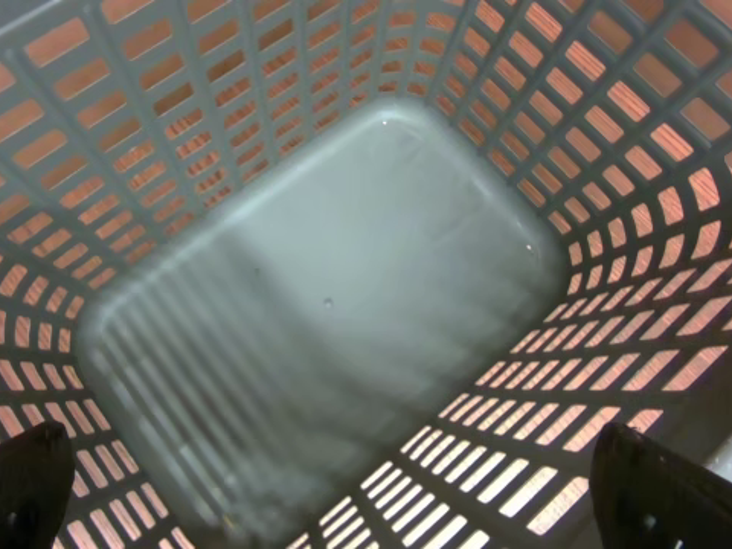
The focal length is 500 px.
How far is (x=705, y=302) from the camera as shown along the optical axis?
9.15 inches

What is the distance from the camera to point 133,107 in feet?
0.86

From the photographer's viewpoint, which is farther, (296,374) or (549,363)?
(296,374)

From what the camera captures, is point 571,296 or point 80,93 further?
point 571,296

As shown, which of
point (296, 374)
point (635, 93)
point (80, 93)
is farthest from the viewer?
point (296, 374)

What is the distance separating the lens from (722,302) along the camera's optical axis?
22.2 centimetres

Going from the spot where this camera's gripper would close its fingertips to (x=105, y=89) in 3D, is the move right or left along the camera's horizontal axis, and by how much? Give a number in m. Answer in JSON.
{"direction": "left", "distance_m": 0.123}

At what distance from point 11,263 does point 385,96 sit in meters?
0.32

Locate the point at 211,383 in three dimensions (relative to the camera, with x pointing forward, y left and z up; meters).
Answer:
(0.372, 0.119, -0.084)

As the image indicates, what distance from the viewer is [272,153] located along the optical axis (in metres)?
0.40

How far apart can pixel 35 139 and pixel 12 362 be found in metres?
0.14

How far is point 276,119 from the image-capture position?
36.6 centimetres

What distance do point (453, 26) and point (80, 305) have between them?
34.7cm

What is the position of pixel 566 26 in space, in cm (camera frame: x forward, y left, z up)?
(29.0, -11.3, 14.1)

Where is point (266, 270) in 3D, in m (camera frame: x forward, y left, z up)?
(0.400, 0.082, 0.003)

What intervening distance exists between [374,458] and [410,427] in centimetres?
3.5

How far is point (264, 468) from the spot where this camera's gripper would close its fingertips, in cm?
29.3

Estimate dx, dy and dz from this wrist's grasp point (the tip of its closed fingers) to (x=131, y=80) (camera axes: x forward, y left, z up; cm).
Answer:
(15.3, 11.3, 13.6)

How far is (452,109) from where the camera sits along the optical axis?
433mm

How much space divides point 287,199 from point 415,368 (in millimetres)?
175

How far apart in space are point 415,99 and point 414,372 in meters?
0.24

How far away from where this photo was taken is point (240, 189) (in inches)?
15.89

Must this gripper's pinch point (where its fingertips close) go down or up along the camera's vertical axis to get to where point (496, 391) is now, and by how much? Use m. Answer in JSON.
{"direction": "down", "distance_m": 0.042}

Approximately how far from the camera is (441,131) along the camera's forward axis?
44.9 centimetres

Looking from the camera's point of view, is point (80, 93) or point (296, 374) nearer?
point (80, 93)

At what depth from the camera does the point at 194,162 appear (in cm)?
33.7

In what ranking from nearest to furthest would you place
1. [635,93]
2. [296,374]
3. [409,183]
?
1. [635,93]
2. [296,374]
3. [409,183]
